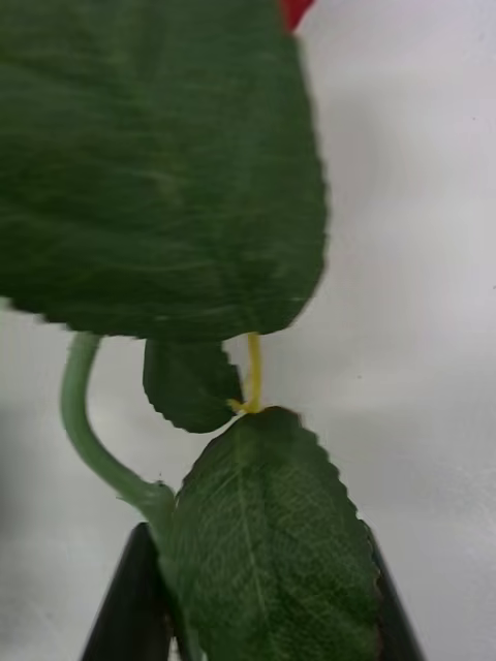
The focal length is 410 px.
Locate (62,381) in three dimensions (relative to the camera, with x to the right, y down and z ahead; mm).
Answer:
(-52, 14, 116)

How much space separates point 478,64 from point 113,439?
0.458 ft

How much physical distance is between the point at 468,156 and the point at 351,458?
86 millimetres

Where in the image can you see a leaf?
(273, 537)

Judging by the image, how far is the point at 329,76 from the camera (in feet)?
0.340

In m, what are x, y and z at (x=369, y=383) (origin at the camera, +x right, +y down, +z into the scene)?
(0.035, 0.014, 0.111)

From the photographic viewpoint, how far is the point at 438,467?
112mm

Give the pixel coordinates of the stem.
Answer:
(87, 439)

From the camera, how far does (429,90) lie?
10.2cm

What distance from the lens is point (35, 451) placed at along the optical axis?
120 mm

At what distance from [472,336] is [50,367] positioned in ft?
0.386

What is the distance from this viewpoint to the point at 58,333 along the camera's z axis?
115 millimetres

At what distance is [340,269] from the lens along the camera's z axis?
0.356 ft

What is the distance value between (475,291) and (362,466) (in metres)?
0.057

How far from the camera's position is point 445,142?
103 millimetres

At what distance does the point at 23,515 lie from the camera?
0.122 m
